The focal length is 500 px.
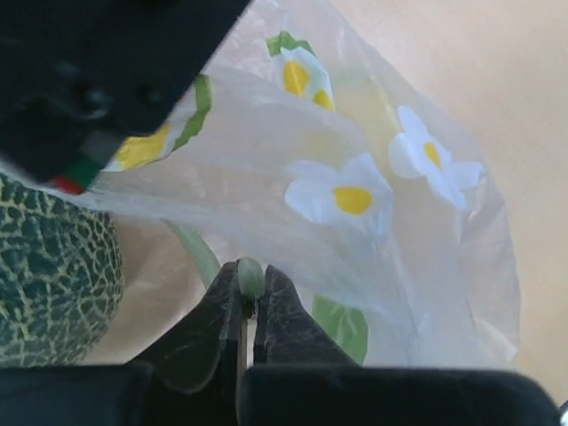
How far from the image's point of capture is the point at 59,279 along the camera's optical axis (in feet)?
0.434

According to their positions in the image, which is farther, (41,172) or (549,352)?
(549,352)

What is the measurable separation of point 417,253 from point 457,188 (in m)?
0.040

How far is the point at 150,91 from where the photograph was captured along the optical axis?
6.2 cm

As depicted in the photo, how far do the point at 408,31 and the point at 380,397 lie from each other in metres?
0.251

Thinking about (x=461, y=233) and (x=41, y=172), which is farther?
(x=461, y=233)

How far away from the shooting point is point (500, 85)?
254 millimetres

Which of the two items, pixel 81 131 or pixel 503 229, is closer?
pixel 81 131

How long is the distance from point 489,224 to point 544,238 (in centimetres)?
3.3

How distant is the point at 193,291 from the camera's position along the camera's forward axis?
222 millimetres

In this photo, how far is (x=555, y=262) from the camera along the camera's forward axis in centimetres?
24.4

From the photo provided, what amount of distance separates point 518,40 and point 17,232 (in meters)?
0.249

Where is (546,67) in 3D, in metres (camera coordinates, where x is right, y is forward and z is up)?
(0.134, 0.256, 0.075)

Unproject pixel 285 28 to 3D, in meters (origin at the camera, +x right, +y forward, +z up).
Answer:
(0.000, 0.236, 0.087)

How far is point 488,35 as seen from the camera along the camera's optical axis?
0.840ft

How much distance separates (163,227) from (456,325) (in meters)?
0.137

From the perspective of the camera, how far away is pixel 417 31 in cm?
25.3

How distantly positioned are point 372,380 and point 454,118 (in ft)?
0.781

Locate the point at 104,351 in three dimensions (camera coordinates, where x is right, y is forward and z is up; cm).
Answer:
(-7.8, 21.3, -5.9)

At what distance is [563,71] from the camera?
0.842ft

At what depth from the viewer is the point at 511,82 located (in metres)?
0.254
